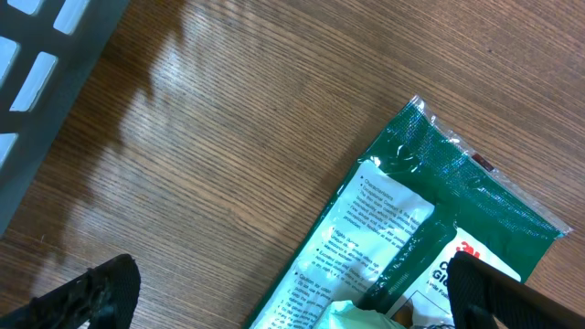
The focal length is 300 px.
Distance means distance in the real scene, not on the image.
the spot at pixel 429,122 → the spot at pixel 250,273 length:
142 mm.
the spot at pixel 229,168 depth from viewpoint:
179 mm.
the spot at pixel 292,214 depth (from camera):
184 mm.
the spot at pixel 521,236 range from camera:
188 mm.
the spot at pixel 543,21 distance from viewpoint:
187 mm.
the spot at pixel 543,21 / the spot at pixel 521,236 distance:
138 mm.
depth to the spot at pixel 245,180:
180 mm.
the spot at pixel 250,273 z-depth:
185 mm.
